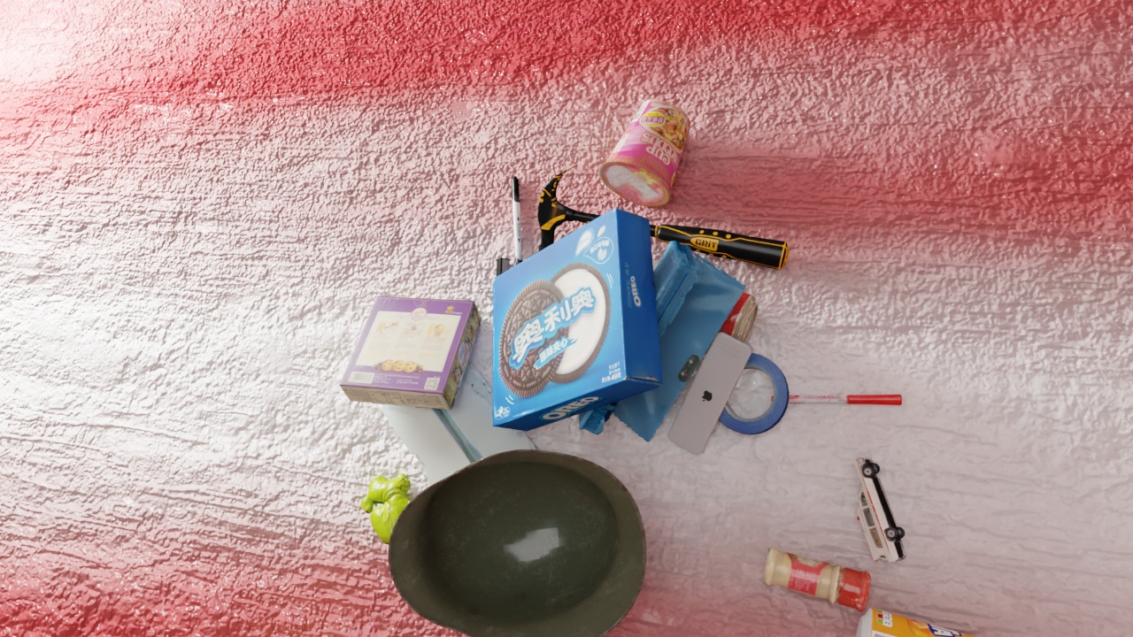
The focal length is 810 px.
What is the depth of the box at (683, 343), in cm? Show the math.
Edges: (698, 254), (595, 433)
Real size across the line of sight ≈ 23.7 cm
Size in the image = √((698 − 595)² + (433 − 254)²) = 207 px
Depth = focal length × real size ÷ size in the image = 810 × 23.7 ÷ 207 = 92.7 cm
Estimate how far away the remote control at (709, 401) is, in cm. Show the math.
Edges: (734, 337), (681, 447)
Real size across the line of sight ≈ 14.2 cm
Size in the image = √((734 − 681)² + (447 − 337)²) = 122 px
Depth = focal length × real size ÷ size in the image = 810 × 14.2 ÷ 122 = 94.3 cm
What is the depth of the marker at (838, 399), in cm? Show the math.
Edges: (787, 399), (902, 399)
Real size across the line of sight ≈ 13.2 cm
Size in the image = 902 − 787 = 115 px
Depth = focal length × real size ÷ size in the image = 810 × 13.2 ÷ 115 = 93.0 cm
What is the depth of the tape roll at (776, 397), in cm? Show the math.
Edges: (772, 361), (737, 432)
Real size across the line of sight ≈ 9.3 cm
Size in the image = √((772 − 737)² + (432 − 361)²) = 79 px
Depth = focal length × real size ÷ size in the image = 810 × 9.3 ÷ 79 = 95.4 cm
